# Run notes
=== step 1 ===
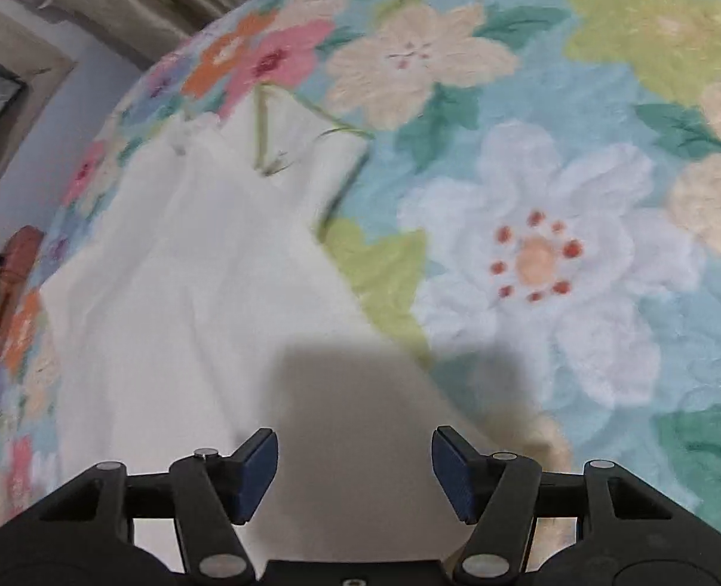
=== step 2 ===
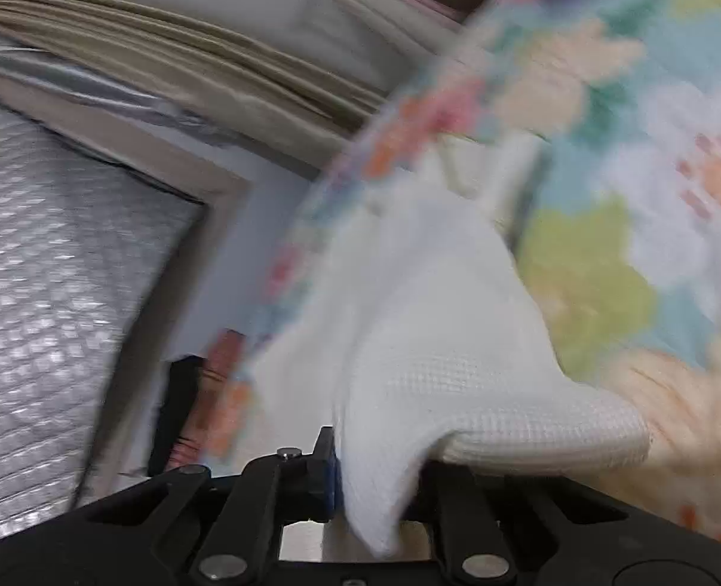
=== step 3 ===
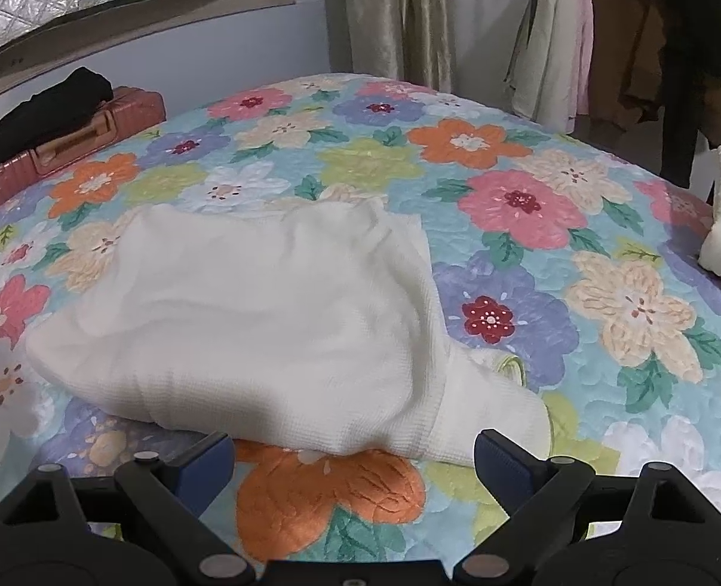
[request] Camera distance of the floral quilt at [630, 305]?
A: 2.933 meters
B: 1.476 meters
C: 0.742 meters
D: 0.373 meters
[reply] D
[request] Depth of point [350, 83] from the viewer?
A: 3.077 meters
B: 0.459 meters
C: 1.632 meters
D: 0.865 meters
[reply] D
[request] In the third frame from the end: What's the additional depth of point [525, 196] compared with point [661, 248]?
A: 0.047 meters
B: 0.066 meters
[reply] A
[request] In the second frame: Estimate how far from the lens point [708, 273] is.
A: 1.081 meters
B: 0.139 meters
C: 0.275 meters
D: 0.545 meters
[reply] B
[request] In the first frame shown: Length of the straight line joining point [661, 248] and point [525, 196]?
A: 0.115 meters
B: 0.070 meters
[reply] B
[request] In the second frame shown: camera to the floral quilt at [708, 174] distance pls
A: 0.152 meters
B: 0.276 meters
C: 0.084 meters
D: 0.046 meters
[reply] A
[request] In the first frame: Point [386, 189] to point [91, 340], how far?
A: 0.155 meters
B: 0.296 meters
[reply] B
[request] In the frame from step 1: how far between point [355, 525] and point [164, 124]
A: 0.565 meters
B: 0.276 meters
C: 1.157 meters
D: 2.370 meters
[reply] A
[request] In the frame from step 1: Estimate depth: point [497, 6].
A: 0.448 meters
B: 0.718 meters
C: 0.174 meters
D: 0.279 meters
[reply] D
